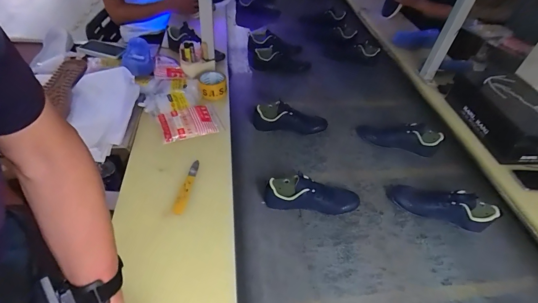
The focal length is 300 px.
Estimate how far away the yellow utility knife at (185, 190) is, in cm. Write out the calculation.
Opposite edges: (196, 160), (176, 214)
Physical span across the line of sight ≈ 14.2 cm
Apparent span = √((196 − 176)² + (214 − 160)²) = 58 px
Distance from the camera = focal length × physical span / apparent span = 300 × 14.2 / 58 = 73.4 cm
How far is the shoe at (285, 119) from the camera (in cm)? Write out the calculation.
Opposite edges: (252, 115), (327, 122)
Physical span across the line of sight ≈ 24.9 cm
Apparent span = √((327 − 252)² + (122 − 115)²) = 75 px
Distance from the camera = focal length × physical span / apparent span = 300 × 24.9 / 75 = 99.6 cm
